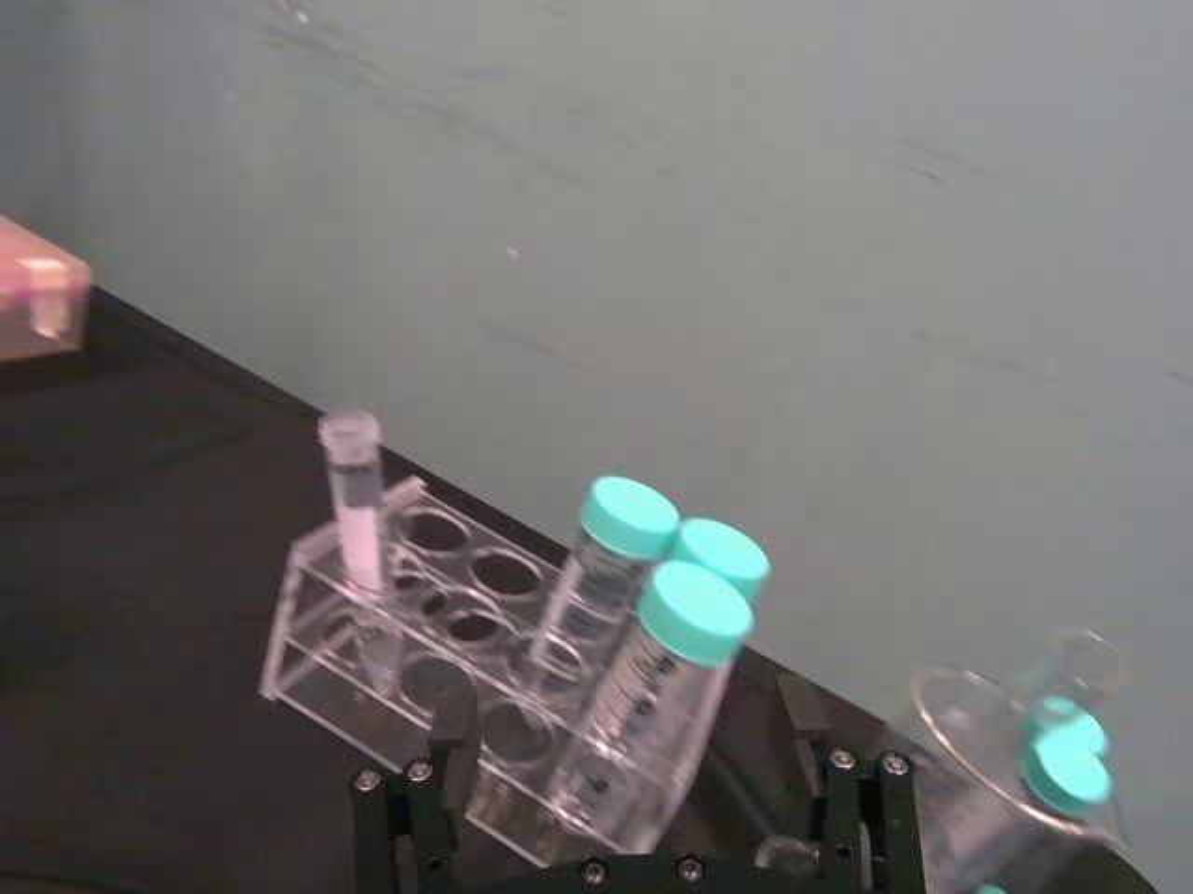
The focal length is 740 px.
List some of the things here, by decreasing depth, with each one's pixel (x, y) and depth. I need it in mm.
1. pink box: [45, 291], 404 mm
2. clear plastic test tube: [716, 546], 258 mm
3. clear plastic test tube: [627, 526], 251 mm
4. clear plastic test tube: [629, 751], 242 mm
5. clear plastic test tube: [351, 440], 240 mm
6. clear glass beaker: [979, 818], 235 mm
7. clear plastic test tube: [1018, 829], 227 mm

